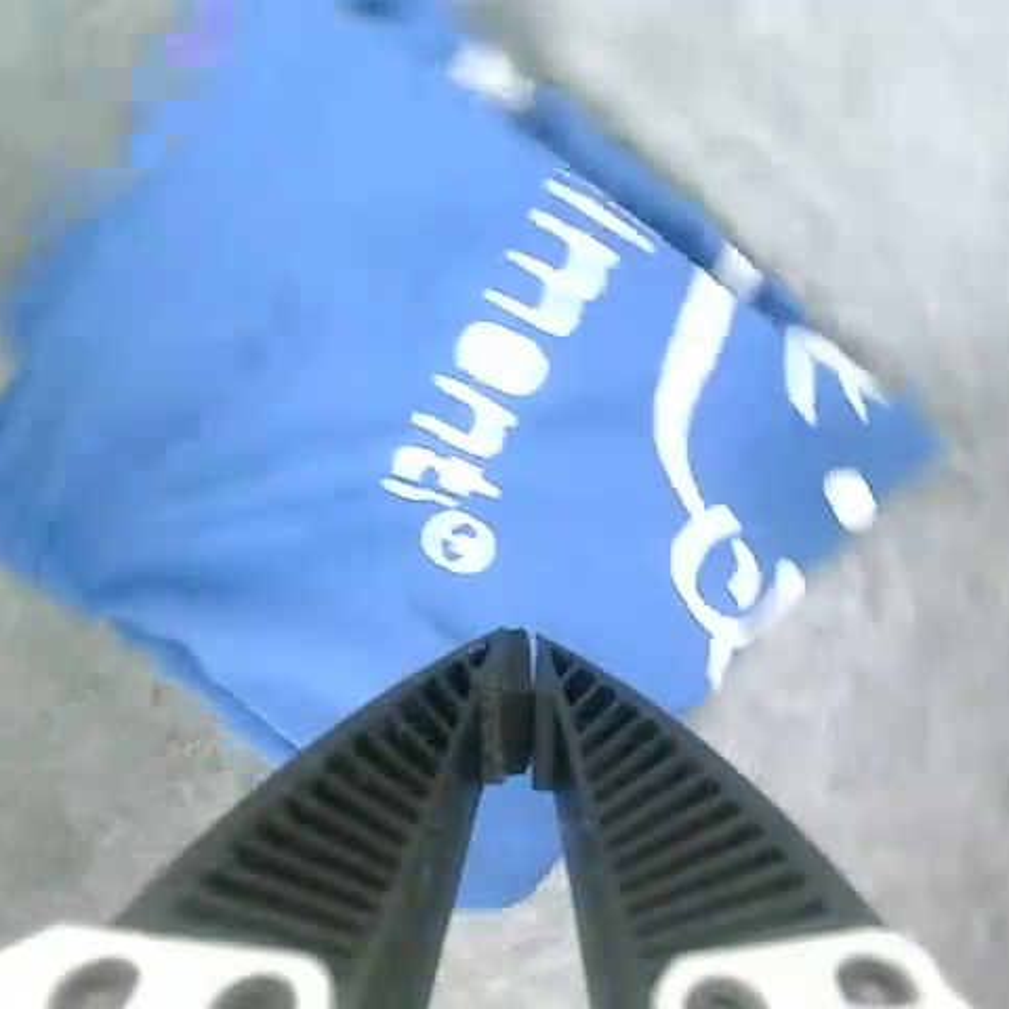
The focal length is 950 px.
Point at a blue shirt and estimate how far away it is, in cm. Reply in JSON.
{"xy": [318, 379], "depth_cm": 21.9}
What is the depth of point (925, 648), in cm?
24.3
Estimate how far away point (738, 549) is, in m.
0.235
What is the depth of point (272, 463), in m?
0.223
